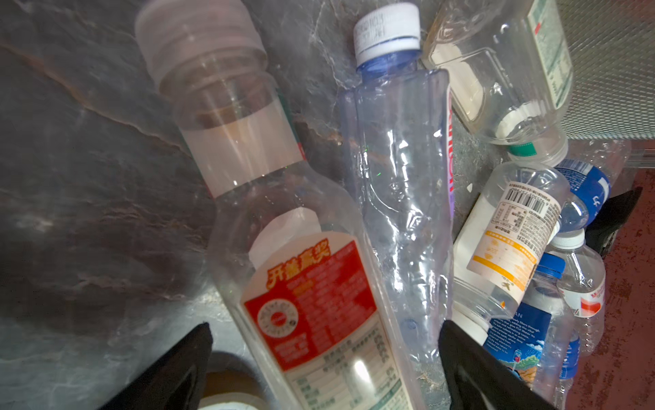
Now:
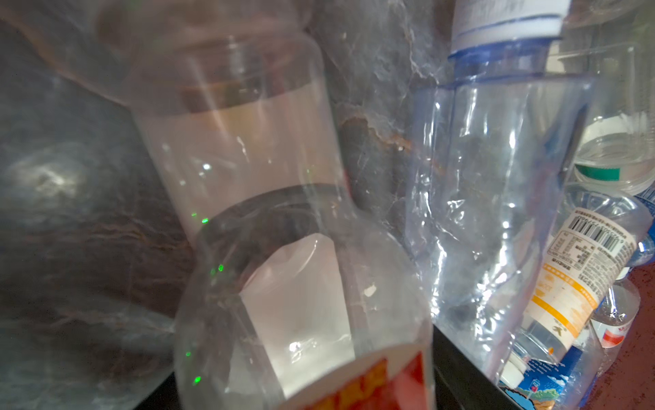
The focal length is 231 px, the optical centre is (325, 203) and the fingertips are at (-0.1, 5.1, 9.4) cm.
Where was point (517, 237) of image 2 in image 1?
[415, 187]
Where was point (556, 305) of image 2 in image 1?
[502, 264]
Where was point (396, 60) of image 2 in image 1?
[323, 79]
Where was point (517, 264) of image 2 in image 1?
[424, 211]
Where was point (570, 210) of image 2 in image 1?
[507, 185]
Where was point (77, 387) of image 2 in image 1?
[92, 343]
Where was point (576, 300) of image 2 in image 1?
[518, 258]
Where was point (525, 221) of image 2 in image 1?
[419, 176]
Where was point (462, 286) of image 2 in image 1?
[393, 238]
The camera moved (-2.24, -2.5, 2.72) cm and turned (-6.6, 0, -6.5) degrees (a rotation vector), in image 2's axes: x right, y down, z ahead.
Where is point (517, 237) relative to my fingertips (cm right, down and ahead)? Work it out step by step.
Match in image 1: (415, 187)
Lens distortion: small
Corrected for the turn = (415, 187) rotated by (6.6, 0, 6.5) degrees = (419, 170)
Shift in x = 419 − 517 = -98 px
Pixels from centre = 419 − 325 = 94 px
Depth = (focal length × move right − pixels from centre × move ahead) / shift = (231 × (-2.24) − 94 × 2.72) / (-98) = (-517.44 − 255.68) / (-98) = -773.12 / (-98) = 7.9 cm
Right of the camera = (x − centre x) × depth / focal length = (517 − 325) × 7.9 / 231 = 6.6 cm
Down from the camera = (y − centre y) × depth / focal length = (237 − 203) × 7.9 / 231 = 1.2 cm
Offset = (right, down, depth) − fingertips = (6.6, 1.2, 7.9) − (-0.1, 5.1, 9.4) = (6.7, -3.9, -1.5) cm
Would closing now pinch that exact spot? no
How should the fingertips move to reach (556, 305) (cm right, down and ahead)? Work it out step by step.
Match in image 1: (502, 264)
Lens distortion: small
Corrected for the turn = (502, 264) rotated by (6.6, 0, 6.5) degrees = (491, 255)
Shift in x = 491 − 556 = -65 px
Pixels from centre = 491 − 325 = 166 px
Depth = (focal length × move right − pixels from centre × move ahead) / shift = (231 × (-2.24) − 166 × 2.72) / (-65) = (-517.44 − 451.52) / (-65) = -968.96 / (-65) = 14.9 cm
Right of the camera ≈ 15.1 cm
Down from the camera ≈ 6.2 cm
Offset = (right, down, depth) − fingertips = (15.1, 6.2, 14.9) − (-0.1, 5.1, 9.4) = (15.2, 1.1, 5.5) cm
Would closing now pinch that exact spot? no
